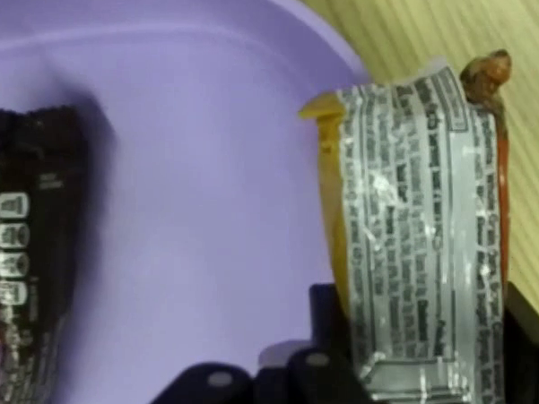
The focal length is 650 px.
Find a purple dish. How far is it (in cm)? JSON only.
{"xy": [200, 208], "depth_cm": 21.1}
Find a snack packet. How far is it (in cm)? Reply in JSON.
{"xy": [415, 208], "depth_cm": 13.9}
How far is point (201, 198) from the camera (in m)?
0.210
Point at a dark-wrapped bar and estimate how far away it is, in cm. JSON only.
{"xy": [24, 289], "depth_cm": 18.7}
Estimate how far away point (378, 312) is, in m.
0.145
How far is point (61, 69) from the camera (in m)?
0.197
